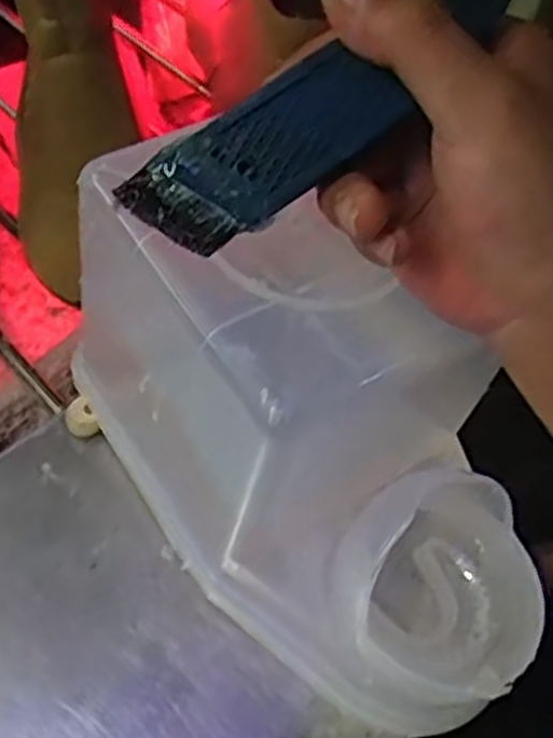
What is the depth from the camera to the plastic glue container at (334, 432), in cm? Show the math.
Opposite edges: (81, 240), (542, 640)
True size parallel to the image plane ≈ 26.6 cm
Apparent size = √((542 - 81)² + (640 - 240)²) = 610 px
Focal length ≈ 830 px
Distance = focal length · true size / apparent size = 830 · 26.6 / 610 = 36.2 cm
